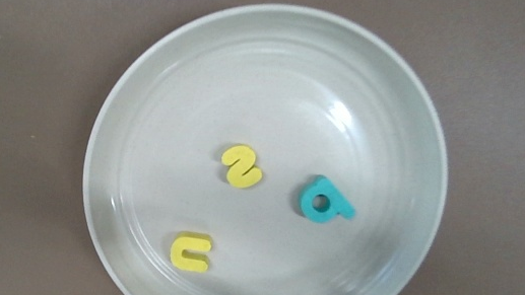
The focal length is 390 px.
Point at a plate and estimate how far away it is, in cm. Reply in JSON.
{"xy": [293, 82], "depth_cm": 21.8}
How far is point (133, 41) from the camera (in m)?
0.22
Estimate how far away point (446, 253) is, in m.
0.25
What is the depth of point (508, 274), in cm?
25.5
